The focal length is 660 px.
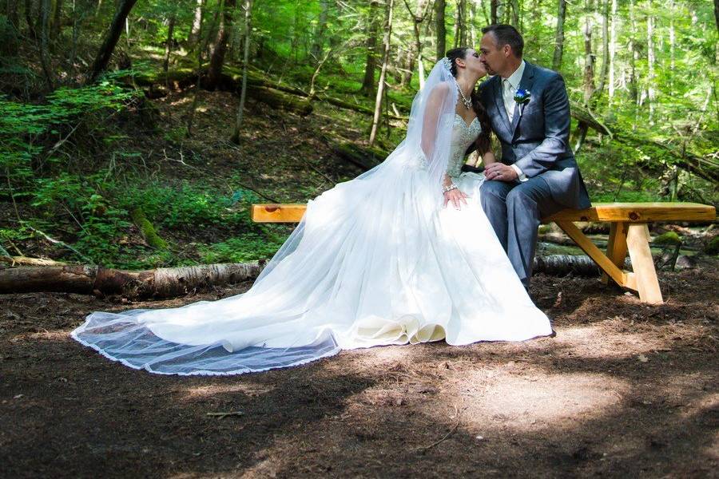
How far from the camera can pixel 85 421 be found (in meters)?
2.42

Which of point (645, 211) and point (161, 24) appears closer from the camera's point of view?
point (645, 211)

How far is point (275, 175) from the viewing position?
1018cm

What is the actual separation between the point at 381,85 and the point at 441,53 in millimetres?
1273

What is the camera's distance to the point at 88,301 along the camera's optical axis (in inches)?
179

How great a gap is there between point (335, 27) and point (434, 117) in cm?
1159

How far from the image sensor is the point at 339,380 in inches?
116

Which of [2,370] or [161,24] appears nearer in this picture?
[2,370]

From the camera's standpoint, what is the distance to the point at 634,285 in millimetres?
4488

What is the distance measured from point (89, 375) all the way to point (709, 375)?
275 centimetres

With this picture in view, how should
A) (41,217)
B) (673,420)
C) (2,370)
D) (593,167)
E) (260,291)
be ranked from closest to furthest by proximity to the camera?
(673,420), (2,370), (260,291), (41,217), (593,167)

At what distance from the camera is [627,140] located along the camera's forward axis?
1003 cm

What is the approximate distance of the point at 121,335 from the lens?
361 centimetres

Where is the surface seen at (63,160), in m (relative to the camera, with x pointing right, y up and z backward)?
(-3.26, 0.87, -7.29)

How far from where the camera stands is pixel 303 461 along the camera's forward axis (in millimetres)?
2096

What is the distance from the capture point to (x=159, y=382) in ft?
9.60

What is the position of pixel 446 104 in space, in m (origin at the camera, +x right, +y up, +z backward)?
(0.54, 0.84, -4.15)

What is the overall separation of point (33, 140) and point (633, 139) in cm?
810

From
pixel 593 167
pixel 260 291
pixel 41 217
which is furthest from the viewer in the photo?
pixel 593 167

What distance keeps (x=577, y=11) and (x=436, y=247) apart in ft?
33.2

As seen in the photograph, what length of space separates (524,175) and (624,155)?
677 centimetres

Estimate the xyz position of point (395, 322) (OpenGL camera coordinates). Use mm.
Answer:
(196, -450, -3570)

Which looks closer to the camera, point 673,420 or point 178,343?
point 673,420
